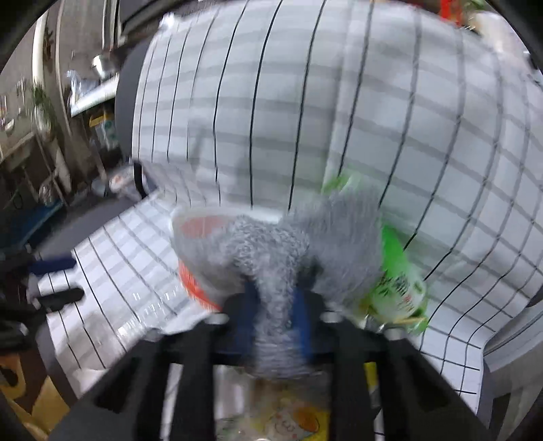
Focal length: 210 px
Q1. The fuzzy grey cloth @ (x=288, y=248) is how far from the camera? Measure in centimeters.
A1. 11.6 cm

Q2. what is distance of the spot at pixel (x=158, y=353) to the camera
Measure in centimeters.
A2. 5.7 cm

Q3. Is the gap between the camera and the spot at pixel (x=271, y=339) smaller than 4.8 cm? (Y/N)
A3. N

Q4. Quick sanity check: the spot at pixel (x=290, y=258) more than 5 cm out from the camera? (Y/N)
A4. Y

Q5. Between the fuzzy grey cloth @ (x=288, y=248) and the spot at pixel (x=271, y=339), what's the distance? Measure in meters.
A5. 0.054 m

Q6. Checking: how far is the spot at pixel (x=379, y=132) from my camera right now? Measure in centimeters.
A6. 14.3 cm

